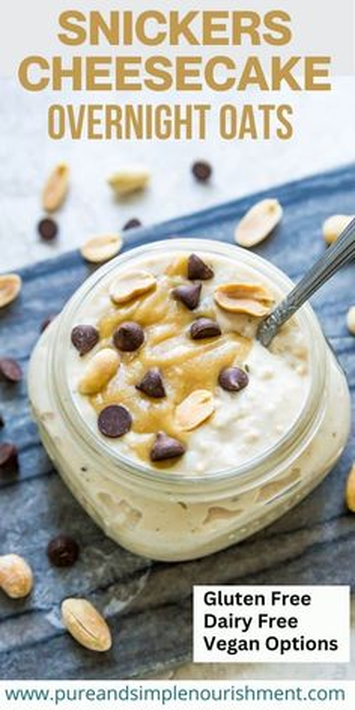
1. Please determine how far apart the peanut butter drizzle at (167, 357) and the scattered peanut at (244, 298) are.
29 mm.
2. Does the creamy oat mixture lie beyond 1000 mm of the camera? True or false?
False.
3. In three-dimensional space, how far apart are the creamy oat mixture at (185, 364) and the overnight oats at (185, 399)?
10 mm.
